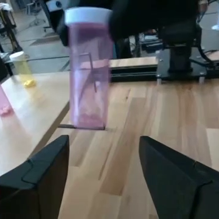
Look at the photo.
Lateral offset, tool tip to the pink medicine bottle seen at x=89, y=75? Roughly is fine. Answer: 1 cm left
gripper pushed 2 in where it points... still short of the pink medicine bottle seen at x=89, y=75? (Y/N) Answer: N
